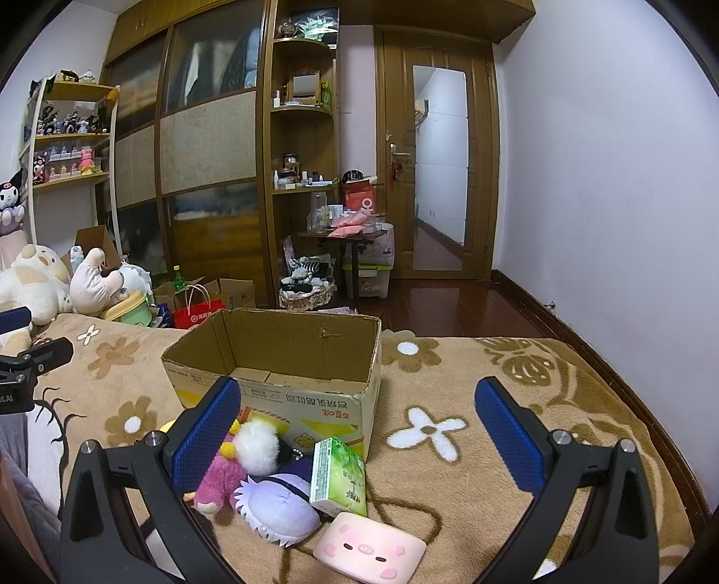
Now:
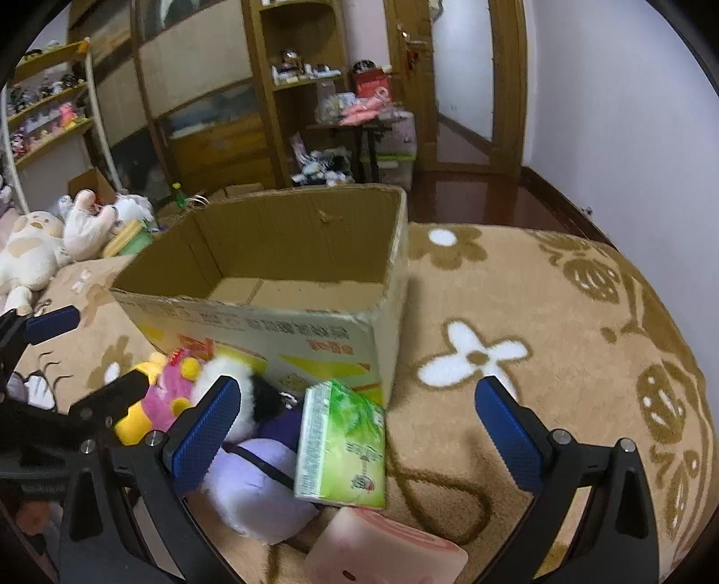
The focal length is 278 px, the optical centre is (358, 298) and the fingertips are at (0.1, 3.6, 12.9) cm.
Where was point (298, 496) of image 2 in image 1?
[312, 502]
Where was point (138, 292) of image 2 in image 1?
[190, 366]
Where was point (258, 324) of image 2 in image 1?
[293, 398]
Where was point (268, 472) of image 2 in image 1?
[291, 489]
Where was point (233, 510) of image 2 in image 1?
[263, 516]
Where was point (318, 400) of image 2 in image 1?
[324, 448]
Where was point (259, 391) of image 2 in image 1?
[281, 444]
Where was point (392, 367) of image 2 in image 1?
[369, 434]
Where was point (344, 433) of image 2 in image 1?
[341, 465]
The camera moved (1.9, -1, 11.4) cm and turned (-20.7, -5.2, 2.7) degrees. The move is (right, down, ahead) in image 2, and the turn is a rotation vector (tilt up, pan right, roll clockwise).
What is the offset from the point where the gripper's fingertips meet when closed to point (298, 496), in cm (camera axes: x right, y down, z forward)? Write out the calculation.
In image 1: (312, 502)
Lens distortion: too large to triangulate
Depth ≈ 11.5 cm
Right of the camera ≈ -3.1 cm
Down from the camera ≈ 10.3 cm
Offset = (right, down, depth) − fingertips = (-3.1, 10.3, 11.5) − (0.1, 3.6, 12.9) = (-3.2, 6.7, -1.4) cm
If I closed now, would that point be between the fingertips? no
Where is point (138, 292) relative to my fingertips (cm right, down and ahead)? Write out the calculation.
In image 1: (190, 366)
Lens distortion: too large to triangulate
Depth ≈ 20.8 cm
Right of the camera ≈ -21.5 cm
Down from the camera ≈ -0.6 cm
Offset = (right, down, depth) − fingertips = (-21.5, -0.6, 20.8) − (0.1, 3.6, 12.9) = (-21.6, -4.2, 7.9) cm
If I closed now, would that point be between the fingertips? no
